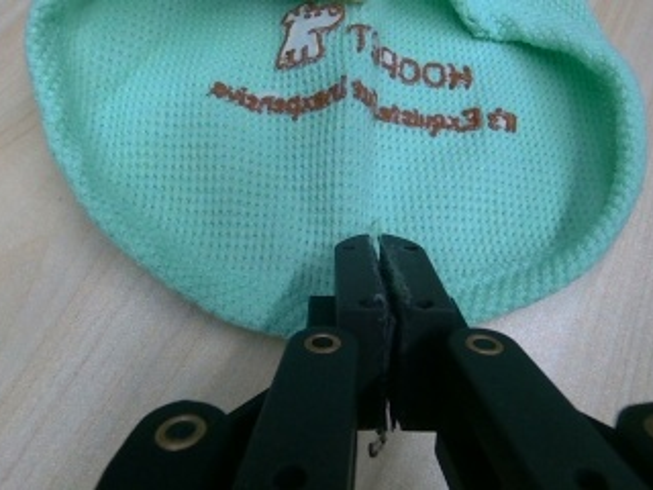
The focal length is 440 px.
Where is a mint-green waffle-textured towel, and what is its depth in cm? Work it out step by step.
Pixel: (272, 127)
Opposite edges: (62, 167), (641, 167)
Size in the image = 641 - 62 = 579 px
Real size ≈ 13.6 cm
Distance from the camera = focal length × real size / size in the image = 440 × 13.6 / 579 = 10.3 cm
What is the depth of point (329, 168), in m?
0.10
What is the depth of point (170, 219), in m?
0.10
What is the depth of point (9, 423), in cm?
10.0
